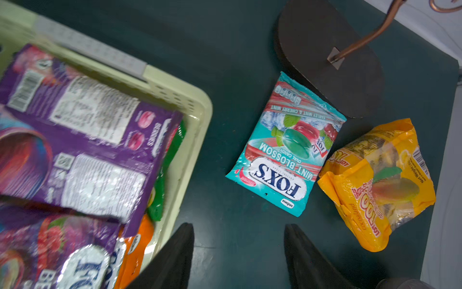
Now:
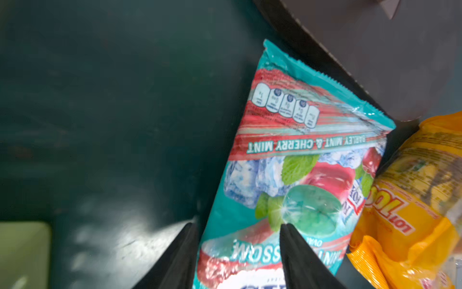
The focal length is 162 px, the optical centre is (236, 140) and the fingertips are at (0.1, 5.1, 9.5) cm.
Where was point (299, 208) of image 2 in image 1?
[290, 139]
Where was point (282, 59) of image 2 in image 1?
[287, 78]
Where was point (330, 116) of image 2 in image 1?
[307, 103]
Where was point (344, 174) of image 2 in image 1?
[313, 130]
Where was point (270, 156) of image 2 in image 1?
[279, 112]
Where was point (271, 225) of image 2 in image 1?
[277, 142]
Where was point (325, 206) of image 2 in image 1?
[302, 142]
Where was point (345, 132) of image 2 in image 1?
[313, 111]
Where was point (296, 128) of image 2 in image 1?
[290, 103]
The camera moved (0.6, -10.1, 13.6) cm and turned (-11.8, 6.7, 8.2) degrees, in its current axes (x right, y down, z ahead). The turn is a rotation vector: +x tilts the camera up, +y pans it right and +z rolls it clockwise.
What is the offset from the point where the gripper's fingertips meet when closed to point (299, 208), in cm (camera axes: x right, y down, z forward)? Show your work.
In image 1: (290, 139)
Lens distortion: small
Corrected for the turn = (290, 139) rotated by (11.8, -6.7, -8.2) degrees = (268, 99)
Parallax in y = 99 - 208 = -109 px
Pixels from centre = 99 - 140 = -41 px
Depth = (focal length * move down - pixels from centre * move ahead) / parallax = (162 * (-10.1) - (-41) * 13.6) / (-109) = (-1636.2 - (-557.6)) / (-109) = -1078.6 / (-109) = 9.9 cm
Right of the camera ~ 3.8 cm
Down from the camera ~ 3.9 cm
Offset = (right, down, depth) - fingertips = (3.8, 3.9, 9.9) - (0.1, 5.1, 9.5) = (3.7, -1.2, 0.4) cm
If I closed now, would that point be between the fingertips? maybe
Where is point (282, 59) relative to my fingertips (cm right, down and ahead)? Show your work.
In image 1: (287, 78)
Lens distortion: small, but non-square pixels can throw off triangulation
Estimated depth ~ 9.0 cm
Right of the camera ~ 2.5 cm
Down from the camera ~ -4.2 cm
Offset = (right, down, depth) - fingertips = (2.5, -4.2, 9.0) - (0.1, 5.1, 9.5) = (2.4, -9.3, -0.5) cm
If I closed now, would that point be between the fingertips? no
